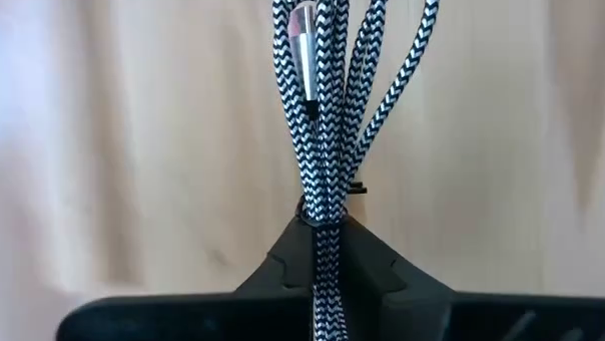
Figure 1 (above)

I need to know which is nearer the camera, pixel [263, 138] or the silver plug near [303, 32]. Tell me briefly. The nearer one is the silver plug near [303, 32].
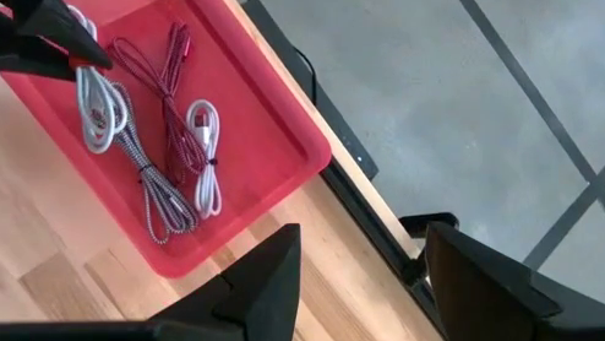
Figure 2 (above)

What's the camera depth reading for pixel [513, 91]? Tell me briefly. Pixel [513, 91] sits about 165.2 cm away.
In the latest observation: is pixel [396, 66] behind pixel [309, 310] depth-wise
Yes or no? yes
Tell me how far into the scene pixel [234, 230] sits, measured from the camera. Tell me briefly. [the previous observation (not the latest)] Looks like 14.4 cm.
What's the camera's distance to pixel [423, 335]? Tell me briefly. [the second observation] 44.5 cm.
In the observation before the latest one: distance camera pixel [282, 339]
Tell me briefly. Maybe 3.8 cm.
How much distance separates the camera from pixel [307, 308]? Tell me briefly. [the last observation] About 41.7 cm from the camera.
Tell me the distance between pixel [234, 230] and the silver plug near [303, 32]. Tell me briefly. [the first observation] Looks like 9.1 cm.
